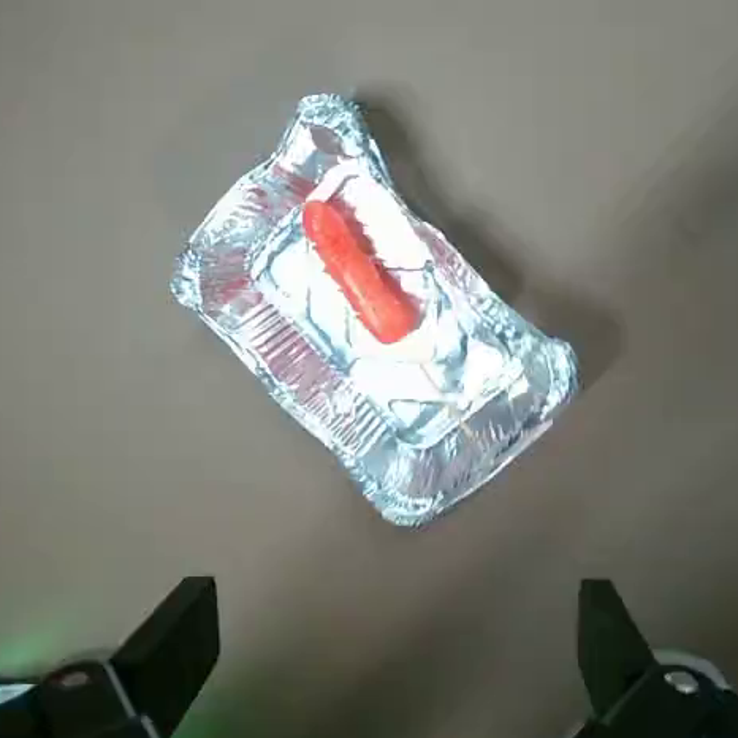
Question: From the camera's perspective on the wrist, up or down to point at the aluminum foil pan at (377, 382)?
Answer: up

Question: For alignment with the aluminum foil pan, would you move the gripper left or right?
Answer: left

